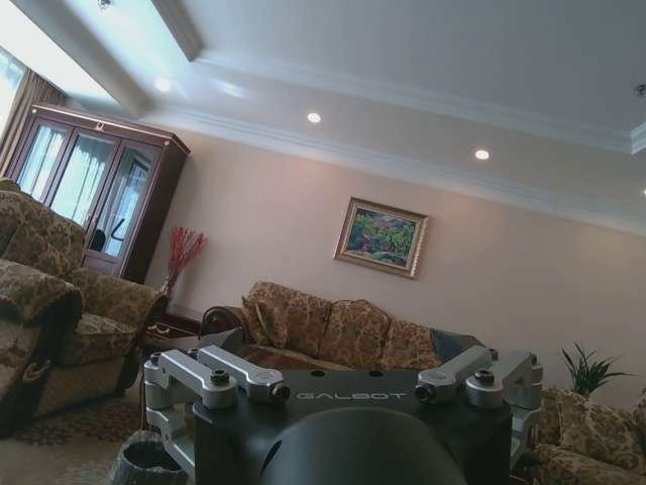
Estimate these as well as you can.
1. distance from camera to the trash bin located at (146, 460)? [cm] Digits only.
125.2
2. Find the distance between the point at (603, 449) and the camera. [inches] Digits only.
81.6
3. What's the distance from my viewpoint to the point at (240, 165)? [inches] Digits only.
160.6
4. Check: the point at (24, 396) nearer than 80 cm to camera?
No
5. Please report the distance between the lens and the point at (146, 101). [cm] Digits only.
428.0
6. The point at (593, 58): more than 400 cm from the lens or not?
No
